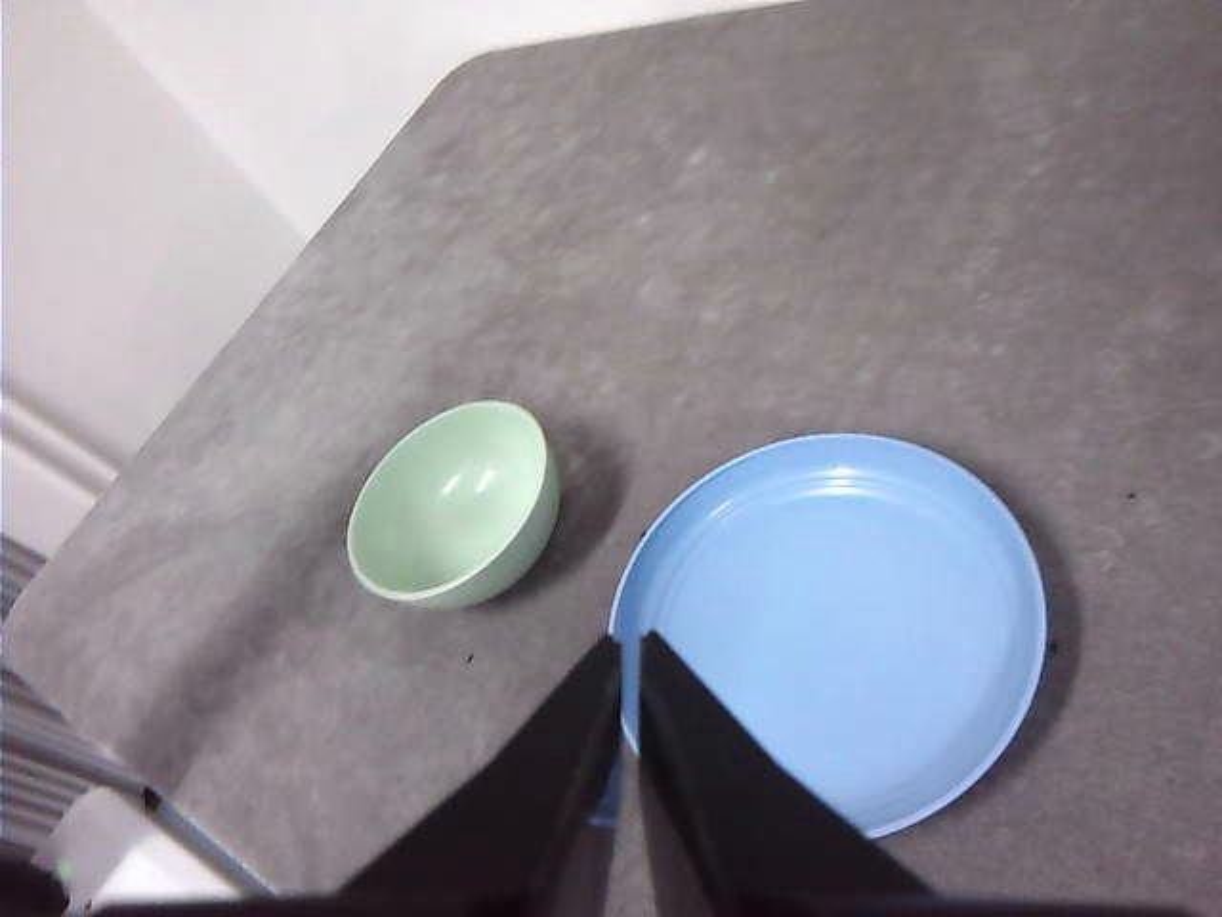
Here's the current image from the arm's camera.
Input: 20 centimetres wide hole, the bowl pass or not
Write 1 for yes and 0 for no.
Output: 1
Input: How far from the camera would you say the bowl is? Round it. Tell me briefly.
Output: About 56 centimetres from the camera.
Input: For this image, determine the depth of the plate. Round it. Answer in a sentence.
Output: The depth is 41 centimetres.
